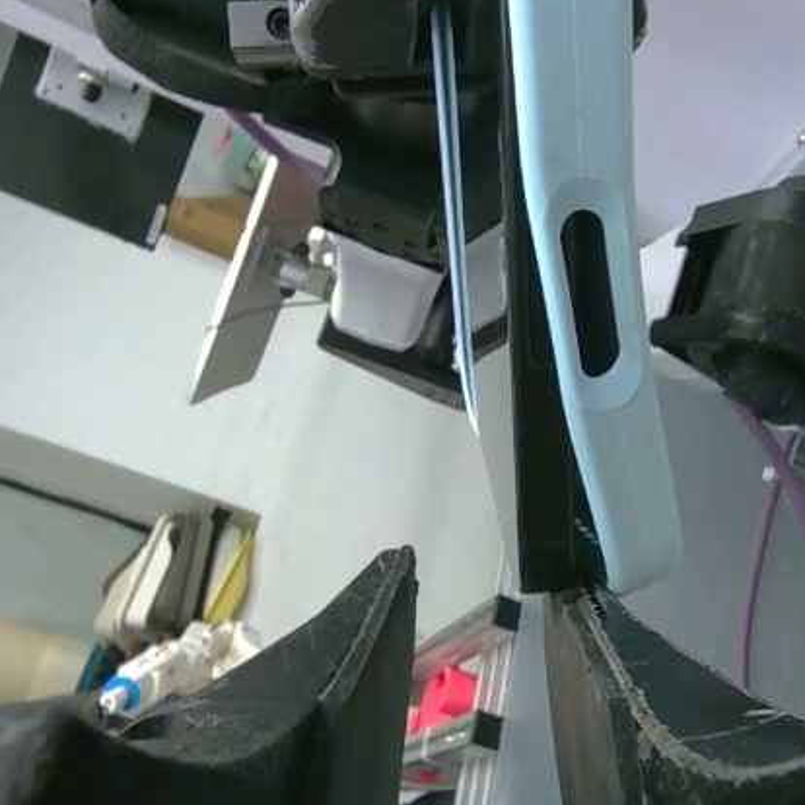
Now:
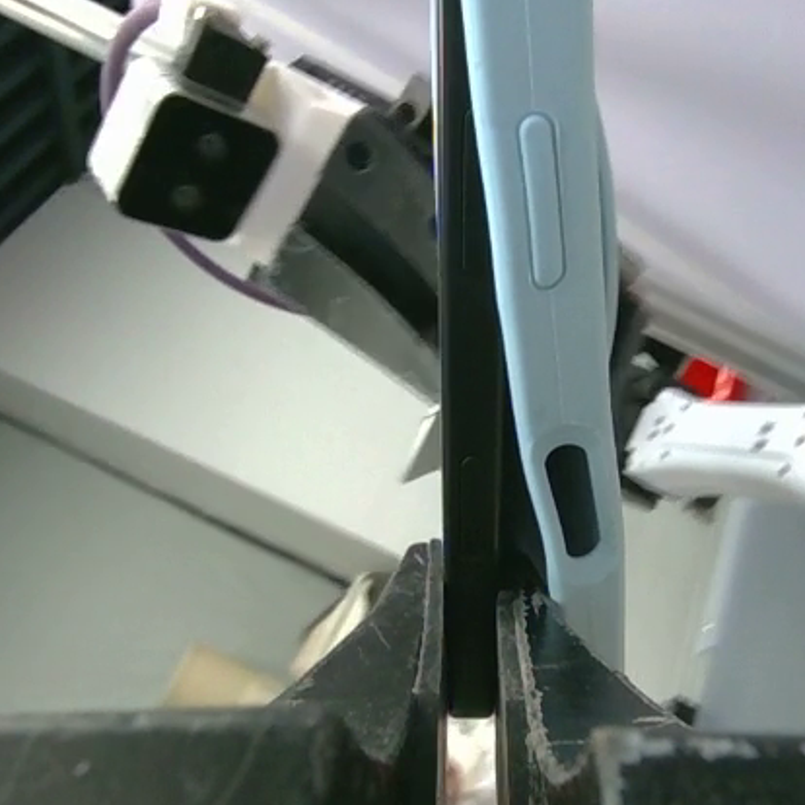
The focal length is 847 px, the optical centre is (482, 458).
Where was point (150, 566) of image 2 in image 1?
out of view
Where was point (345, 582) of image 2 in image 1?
[146, 527]
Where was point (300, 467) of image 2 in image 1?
[78, 405]
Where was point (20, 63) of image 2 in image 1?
out of view
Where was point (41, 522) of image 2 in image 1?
out of view
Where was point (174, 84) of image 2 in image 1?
out of view
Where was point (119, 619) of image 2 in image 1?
out of view
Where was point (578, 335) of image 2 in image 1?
moved
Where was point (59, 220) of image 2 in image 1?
out of view
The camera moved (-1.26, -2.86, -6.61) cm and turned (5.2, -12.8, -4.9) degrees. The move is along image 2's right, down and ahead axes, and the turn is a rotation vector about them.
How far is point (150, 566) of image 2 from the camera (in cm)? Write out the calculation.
In image 1: out of view, so can't triangulate
Depth ≈ 278.9 cm
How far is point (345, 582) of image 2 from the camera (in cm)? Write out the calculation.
In image 1: (146, 527)
Lens distortion: small
Corrected for the turn = (146, 527) rotated by (-5.2, 12.8, 4.9) degrees = (341, 579)
Disparity in x = 341 - 345 = -4 px, too small to triangulate
Depth ≈ 293.5 cm
